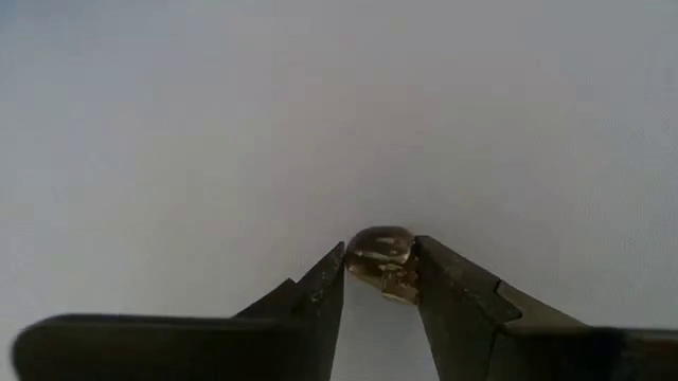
From the camera, how far is the spot at pixel (623, 256)? (Unit: inches) A rough figure will do.
Answer:
4
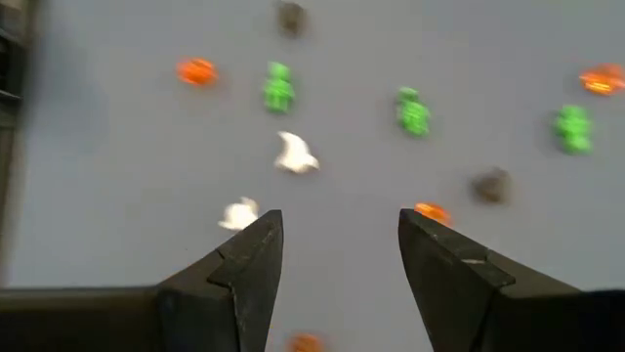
From the camera, how far is the spot at pixel (392, 255)? (Unit: inches) A rough figure will do.
Answer:
9
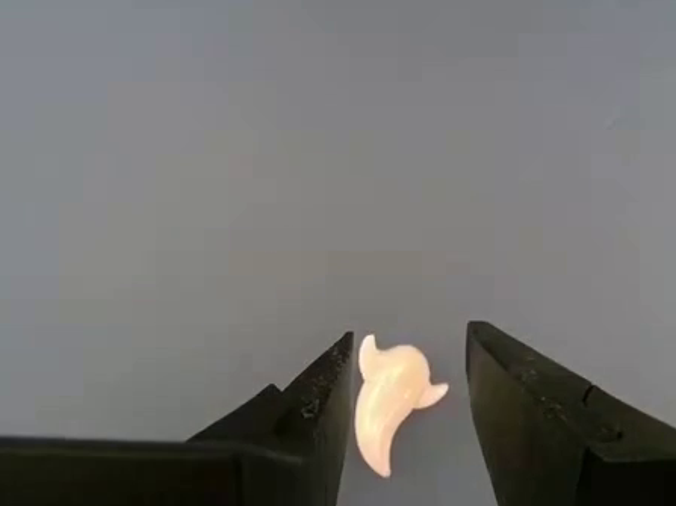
From the camera, how far is the spot at pixel (283, 323)? (Unit: inches) A rough figure will do.
Answer:
5
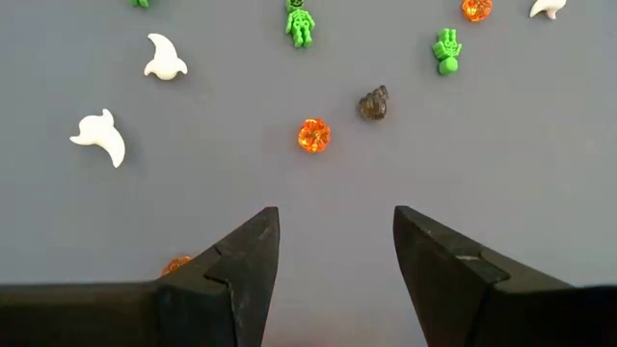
From the camera, how far is the spot at pixel (480, 23)? (Unit: inches) A rough figure will do.
Answer:
10
